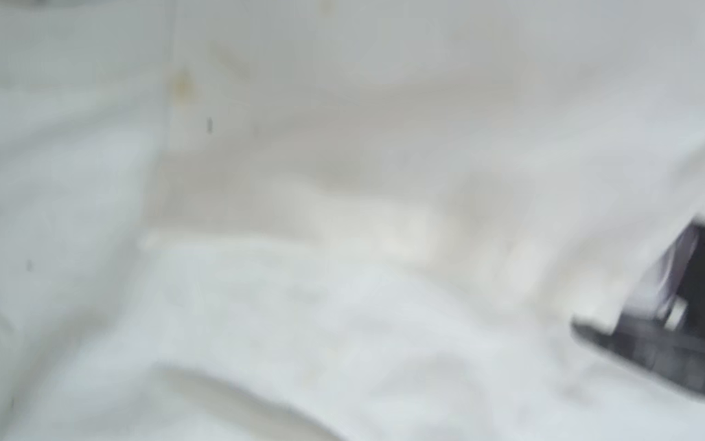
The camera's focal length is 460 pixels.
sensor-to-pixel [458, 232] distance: 164 mm
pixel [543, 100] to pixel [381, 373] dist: 110 mm
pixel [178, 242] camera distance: 173 mm
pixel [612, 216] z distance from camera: 159 mm
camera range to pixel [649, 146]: 154 mm
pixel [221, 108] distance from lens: 165 mm
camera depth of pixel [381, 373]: 174 mm
